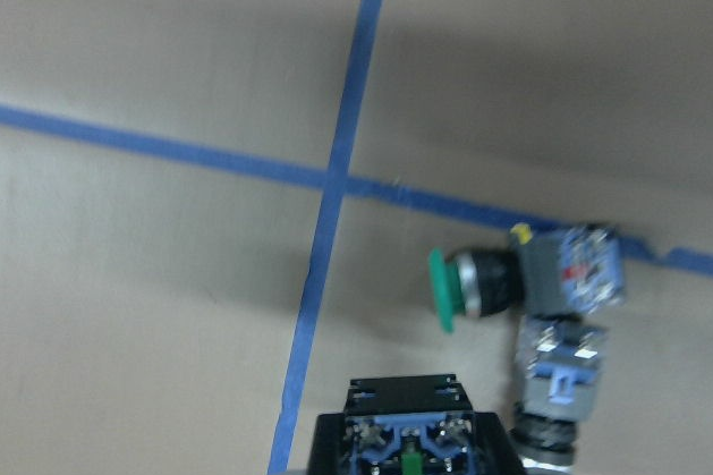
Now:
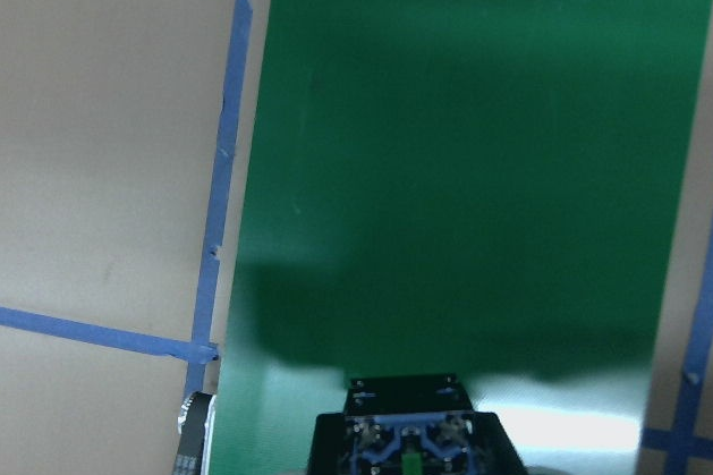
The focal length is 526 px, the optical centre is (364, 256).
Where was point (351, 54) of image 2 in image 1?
out of view
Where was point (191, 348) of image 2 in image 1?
out of view
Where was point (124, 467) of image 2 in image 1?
out of view
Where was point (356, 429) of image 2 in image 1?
moved
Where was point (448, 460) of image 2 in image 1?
on the gripper
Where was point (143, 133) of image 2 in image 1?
out of view
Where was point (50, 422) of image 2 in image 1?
out of view
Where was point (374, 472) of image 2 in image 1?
on the gripper
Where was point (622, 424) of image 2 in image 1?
out of view
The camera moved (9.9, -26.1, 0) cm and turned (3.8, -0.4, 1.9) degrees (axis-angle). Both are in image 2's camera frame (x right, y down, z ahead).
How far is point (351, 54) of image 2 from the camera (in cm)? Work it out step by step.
In image 1: out of view, so can't triangulate
Depth ≈ 18.9 cm
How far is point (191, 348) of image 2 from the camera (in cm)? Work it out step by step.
In image 1: out of view, so can't triangulate
Depth ≈ 27.6 cm
